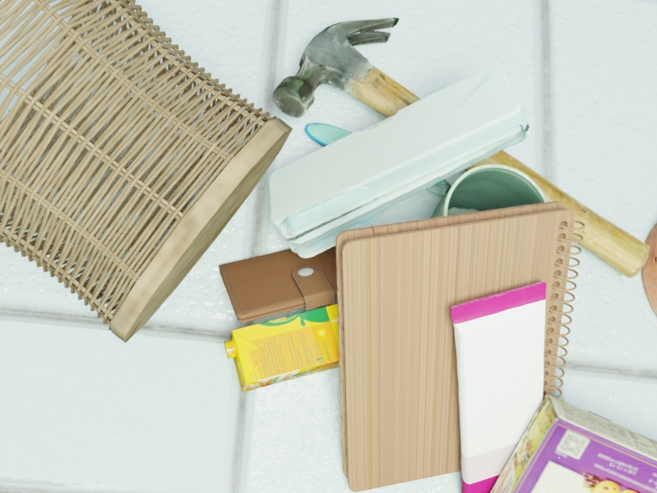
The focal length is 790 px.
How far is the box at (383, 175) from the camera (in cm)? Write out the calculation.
Edge pixels: (274, 225), (513, 93)
Real size: about 20.4 cm
Apparent size = sqrt((513 - 274)^2 + (225 - 93)^2) = 273 px
Depth = focal length * real size / apparent size = 790 * 20.4 / 273 = 59.0 cm
